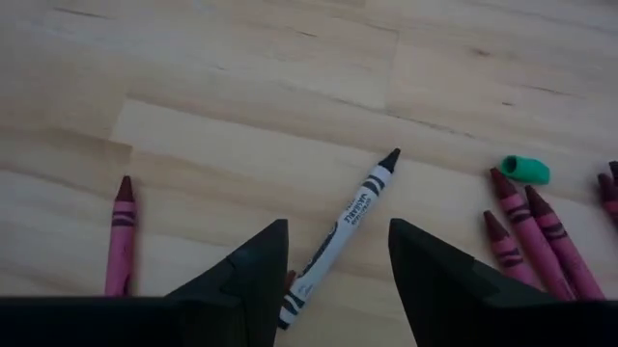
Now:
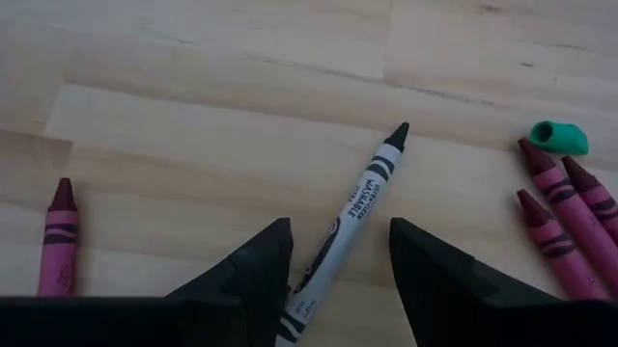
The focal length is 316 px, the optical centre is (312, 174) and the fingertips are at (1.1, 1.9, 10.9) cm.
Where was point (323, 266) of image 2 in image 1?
[322, 259]
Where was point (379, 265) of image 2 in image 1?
[369, 262]
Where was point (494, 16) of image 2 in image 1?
[485, 59]
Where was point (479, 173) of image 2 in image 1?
[454, 193]
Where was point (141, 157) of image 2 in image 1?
[185, 164]
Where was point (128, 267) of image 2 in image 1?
[174, 248]
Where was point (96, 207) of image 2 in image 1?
[150, 200]
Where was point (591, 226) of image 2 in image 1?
[540, 245]
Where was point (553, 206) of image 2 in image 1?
[513, 226]
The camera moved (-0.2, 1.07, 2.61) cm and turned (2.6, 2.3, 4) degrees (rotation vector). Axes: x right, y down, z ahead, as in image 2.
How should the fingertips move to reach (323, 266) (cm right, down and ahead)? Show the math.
In image 1: (322, 259)
Lens distortion: small
Without the rotation = (322, 259) rotated by (-2.6, -2.3, -4) degrees = (316, 274)
Parallax in y = 274 - 266 = 8 px, too small to triangulate
Depth by eye ~ 9.6 cm
Right of the camera = (x - centre x) * depth / focal length = (323 - 312) * 9.6 / 316 = 0.3 cm
Down from the camera = (y - centre y) * depth / focal length = (266 - 174) * 9.6 / 316 = 2.8 cm
From the fingertips = (right, down, depth) - fingertips = (0.3, 2.8, 9.6) - (1.1, 1.9, 10.9) = (-0.8, 0.9, -1.3) cm
Between the fingers? yes
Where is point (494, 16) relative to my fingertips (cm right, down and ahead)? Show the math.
In image 1: (485, 59)
Lens distortion: small
Without the rotation = (485, 59) rotated by (-2.6, -2.3, -4) degrees = (459, 66)
Parallax in y = 66 - 16 = 50 px
Pixels from centre = 66 - 174 = -108 px
Depth = (focal length * move down - pixels from centre * move ahead) / parallax = (316 * 1.07 - (-108) * 2.61) / 50 = (338.12 - (-281.88)) / 50 = 620 / 50 = 12.4 cm
Right of the camera ~ 7.3 cm
Down from the camera ~ -6.3 cm
From the fingertips = (right, down, depth) - fingertips = (7.3, -6.3, 12.4) - (1.1, 1.9, 10.9) = (6.2, -8.2, 1.5) cm
Between the fingers? no
